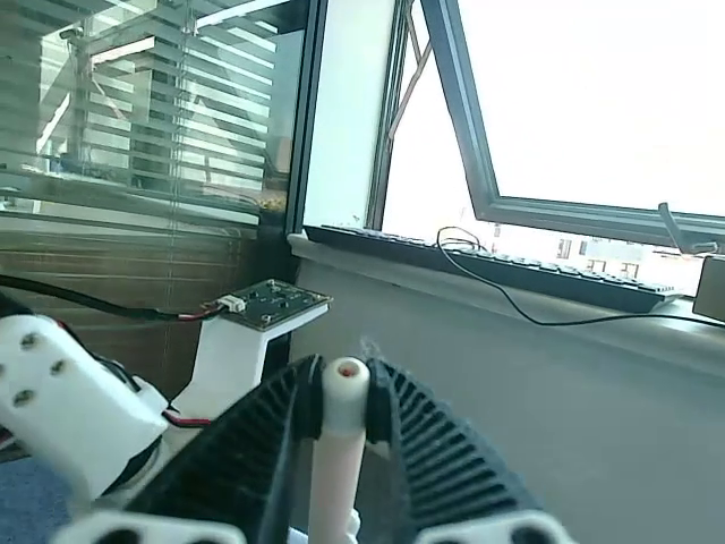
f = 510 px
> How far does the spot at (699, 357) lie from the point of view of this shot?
15.2 in
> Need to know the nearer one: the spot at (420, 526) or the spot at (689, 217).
The spot at (420, 526)
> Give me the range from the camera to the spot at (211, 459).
3.5 in
